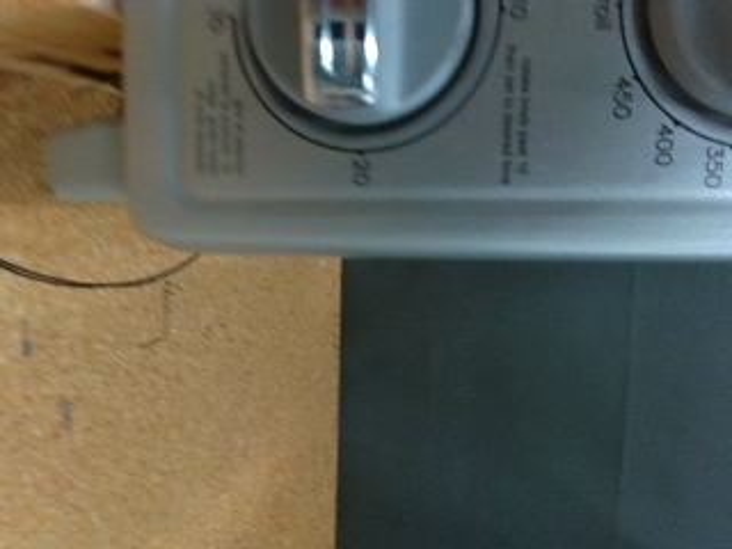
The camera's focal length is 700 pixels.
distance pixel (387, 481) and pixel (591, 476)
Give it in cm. 14.0 cm
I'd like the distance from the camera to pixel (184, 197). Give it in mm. 121 mm
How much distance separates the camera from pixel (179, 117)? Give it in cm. 11.9 cm
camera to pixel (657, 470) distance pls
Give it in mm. 446 mm
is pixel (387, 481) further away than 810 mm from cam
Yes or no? no
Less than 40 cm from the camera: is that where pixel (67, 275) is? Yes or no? yes
